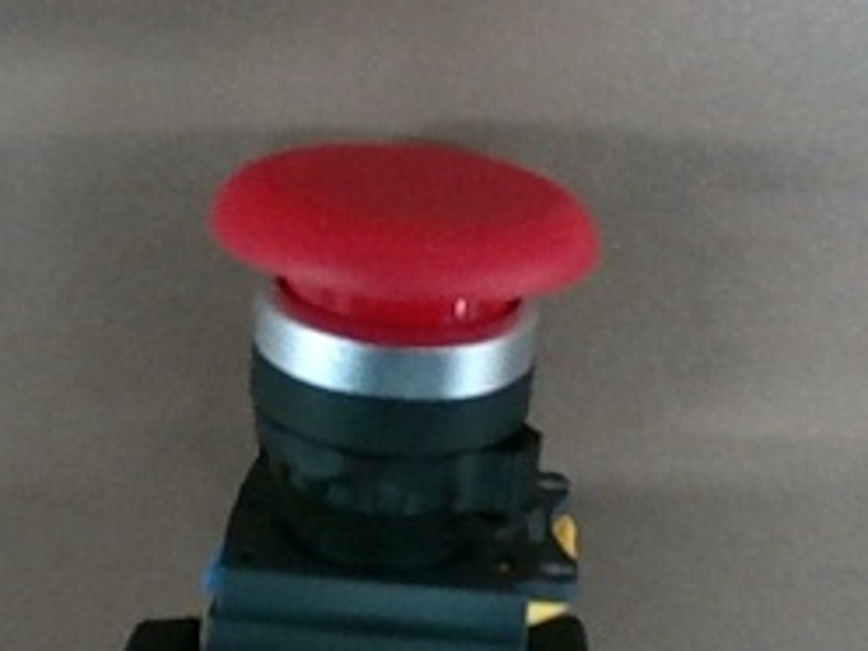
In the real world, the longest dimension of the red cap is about 4 cm.
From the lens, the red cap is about 13 cm away.
